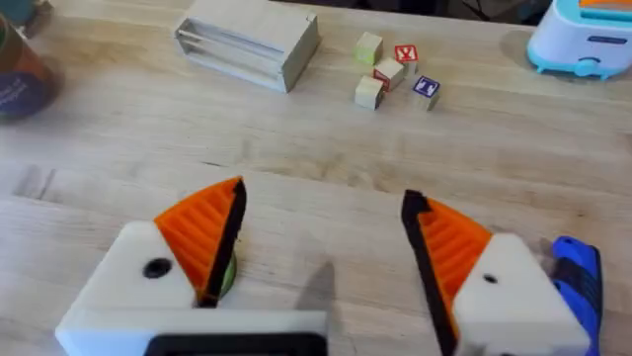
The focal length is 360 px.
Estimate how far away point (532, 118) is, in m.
0.48
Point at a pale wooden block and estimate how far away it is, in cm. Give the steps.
Position in the image: (369, 89)
Endpoints: (364, 107), (373, 79)
Apparent span = √((373 - 364)² + (107 - 79)²) = 29 px
True span ≈ 3.9 cm
Distance from the camera = focal length · true span / apparent span = 360 · 3.9 / 29 = 48.4 cm
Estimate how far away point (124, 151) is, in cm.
49.7
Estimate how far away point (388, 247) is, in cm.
42.0
